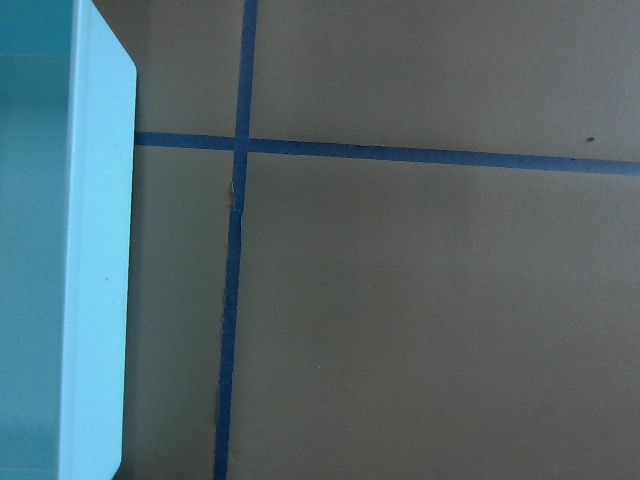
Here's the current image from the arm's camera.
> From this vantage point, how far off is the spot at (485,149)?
Around 34.8 cm.
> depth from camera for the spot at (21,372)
33.6 cm from the camera.
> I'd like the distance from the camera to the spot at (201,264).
Roughly 34.3 cm from the viewpoint.
